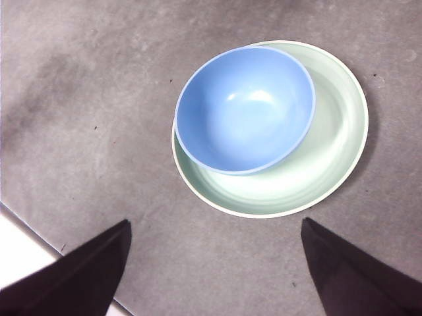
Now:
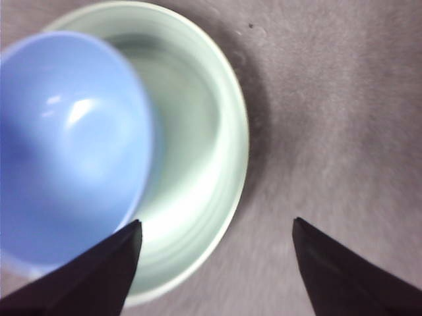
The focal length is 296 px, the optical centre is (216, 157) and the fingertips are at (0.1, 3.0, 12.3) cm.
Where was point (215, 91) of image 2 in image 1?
[342, 106]
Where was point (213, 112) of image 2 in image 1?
[337, 120]
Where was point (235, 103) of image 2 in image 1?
[358, 115]
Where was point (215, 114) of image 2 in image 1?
[339, 121]
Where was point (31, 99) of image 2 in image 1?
[222, 83]
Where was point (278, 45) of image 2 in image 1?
[392, 90]
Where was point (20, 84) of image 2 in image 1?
[223, 71]
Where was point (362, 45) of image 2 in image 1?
out of view
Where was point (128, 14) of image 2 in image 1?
[293, 49]
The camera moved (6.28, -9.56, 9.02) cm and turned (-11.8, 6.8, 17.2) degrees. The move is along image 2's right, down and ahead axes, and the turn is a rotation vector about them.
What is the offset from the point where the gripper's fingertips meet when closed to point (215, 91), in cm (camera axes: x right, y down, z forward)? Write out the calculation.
Same point in image 1: (342, 106)
Lens distortion: small
With the camera's turn undone = (342, 106) rotated by (11.8, -6.8, -17.2) degrees = (280, 12)
Disparity in y = 12 − 91 = -79 px
Pixels from centre = 12 − 157 = -145 px
Depth = (focal length × move down − pixels from centre × move ahead) ÷ disparity = (296 × (-9.56) − (-145) × 9.02) ÷ (-79) = (-2829.76 − (-1307.9)) ÷ (-79) = -1521.86 ÷ (-79) = 19.3 cm
Right of the camera = (x − centre x) × depth ÷ focal length = (215 − 216) × 19.3 ÷ 296 = -0.1 cm
Down from the camera = (y − centre y) × depth ÷ focal length = (91 − 157) × 19.3 ÷ 296 = -4.3 cm
Offset = (right, down, depth) − fingertips = (-0.1, -4.3, 19.3) − (0.1, 3.0, 12.3) = (-0.2, -7.3, 7.0) cm
Between the fingers? no
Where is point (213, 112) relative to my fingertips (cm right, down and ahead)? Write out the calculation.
Same point in image 1: (337, 120)
Lens distortion: small
With the camera's turn undone = (337, 120) rotated by (11.8, -6.8, -17.2) degrees = (278, 29)
Disparity in y = 29 − 112 = -83 px
Pixels from centre = 29 − 157 = -128 px
Depth = (focal length × move down − pixels from centre × move ahead) ÷ disparity = (296 × (-9.56) − (-128) × 9.02) ÷ (-83) = (-2829.76 − (-1154.56)) ÷ (-83) = -1675.2 ÷ (-83) = 20.2 cm
Right of the camera = (x − centre x) × depth ÷ focal length = (213 − 216) × 20.2 ÷ 296 = -0.2 cm
Down from the camera = (y − centre y) × depth ÷ focal length = (112 − 157) × 20.2 ÷ 296 = -3.1 cm
Offset = (right, down, depth) − fingertips = (-0.2, -3.1, 20.2) − (0.1, 3.0, 12.3) = (-0.3, -6.1, 7.9) cm
Between the fingers? no
